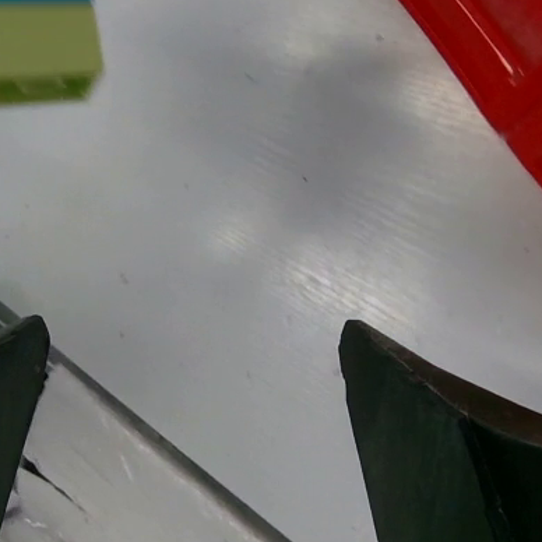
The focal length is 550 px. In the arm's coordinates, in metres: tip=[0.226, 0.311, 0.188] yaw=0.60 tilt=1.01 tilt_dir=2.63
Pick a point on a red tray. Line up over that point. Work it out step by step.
Red tray: at (532, 14)
Where the gripper would land: (391, 296)
Offset right in the picture ≈ 0.065 m
Offset up in the picture ≈ 0.130 m
Picture right, in the arm's axes = (cos(yaw), sin(yaw)) = (cos(0.60), sin(0.60)) = (0.825, 0.565)
Picture up, in the arm's axes = (-sin(yaw), cos(yaw)) = (-0.565, 0.825)
Move = offset right × picture right + offset up × picture up = 0.065 × (0.825, 0.565) + 0.130 × (-0.565, 0.825) = (-0.020, 0.144) m
New position = tip + move = (0.226, 0.311) + (-0.020, 0.144) = (0.206, 0.455) m
Length of the move = √((-0.020)² + 0.144²) = 0.145 m
Lined up to begin with (within 0.02 m)? 0.145 ≥ 0.02, so no
